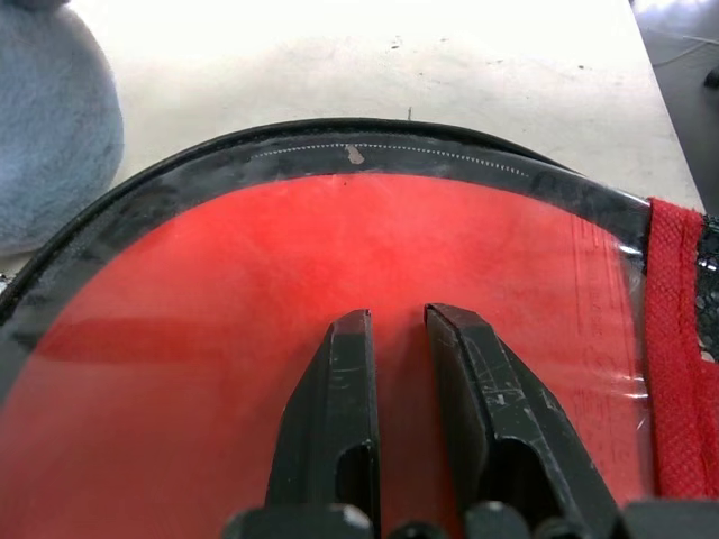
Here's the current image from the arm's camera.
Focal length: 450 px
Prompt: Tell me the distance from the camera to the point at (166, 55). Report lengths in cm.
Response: 20.2 centimetres

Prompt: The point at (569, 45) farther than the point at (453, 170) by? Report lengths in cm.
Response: 6.1 centimetres

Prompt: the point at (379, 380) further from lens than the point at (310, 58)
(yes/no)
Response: no

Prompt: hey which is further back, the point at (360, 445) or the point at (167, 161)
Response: the point at (167, 161)

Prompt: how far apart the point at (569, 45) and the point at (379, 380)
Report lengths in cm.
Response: 17.7 centimetres

